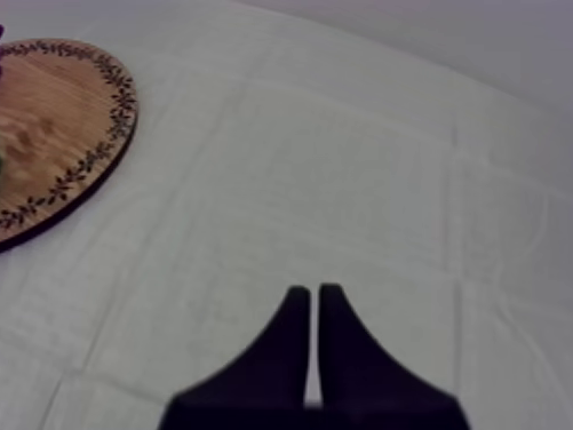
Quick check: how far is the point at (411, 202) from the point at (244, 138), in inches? 6.3
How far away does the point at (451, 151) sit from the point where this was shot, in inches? 17.5
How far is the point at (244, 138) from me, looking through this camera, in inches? 15.8
